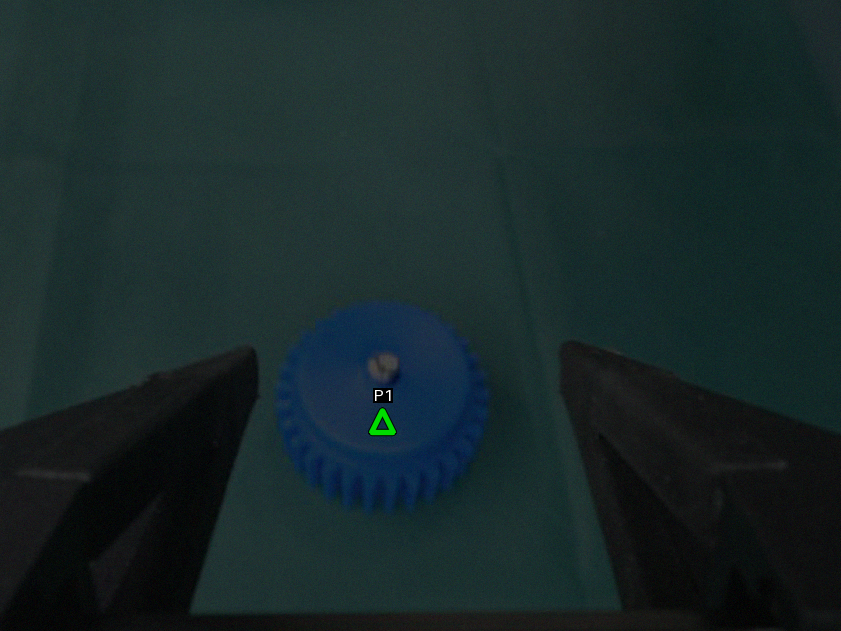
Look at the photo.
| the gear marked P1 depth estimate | 34.6 cm |
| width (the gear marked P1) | 9.1 cm |
